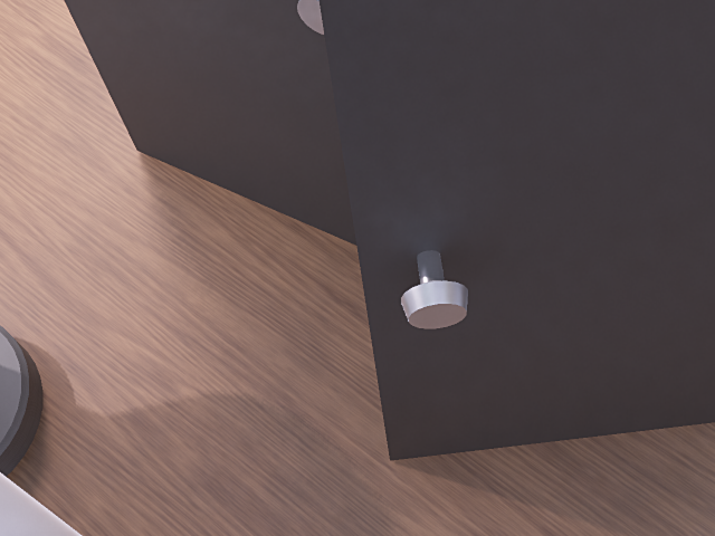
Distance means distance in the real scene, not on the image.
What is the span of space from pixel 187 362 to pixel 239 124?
0.590 ft

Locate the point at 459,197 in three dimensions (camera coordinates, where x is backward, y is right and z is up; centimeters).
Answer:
(-36.4, 3.9, 2.7)

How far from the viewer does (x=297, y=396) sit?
69.2 cm

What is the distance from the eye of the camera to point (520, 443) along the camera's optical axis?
2.158ft

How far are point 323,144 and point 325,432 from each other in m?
0.20

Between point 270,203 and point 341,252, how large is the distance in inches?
2.70

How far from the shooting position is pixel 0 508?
0.43m

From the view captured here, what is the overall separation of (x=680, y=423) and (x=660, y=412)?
0.04m

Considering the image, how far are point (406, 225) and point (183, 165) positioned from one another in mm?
434

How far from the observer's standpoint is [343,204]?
0.69 metres

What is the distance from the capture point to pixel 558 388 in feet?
1.85

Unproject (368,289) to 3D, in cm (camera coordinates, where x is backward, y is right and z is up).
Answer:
(-42.6, 0.5, -1.0)

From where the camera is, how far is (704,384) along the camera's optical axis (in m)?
0.59

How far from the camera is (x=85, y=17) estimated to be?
0.65m

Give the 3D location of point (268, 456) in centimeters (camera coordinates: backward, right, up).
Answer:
(-67.4, -6.2, -13.1)

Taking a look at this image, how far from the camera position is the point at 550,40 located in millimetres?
290

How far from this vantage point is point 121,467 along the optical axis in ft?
2.22
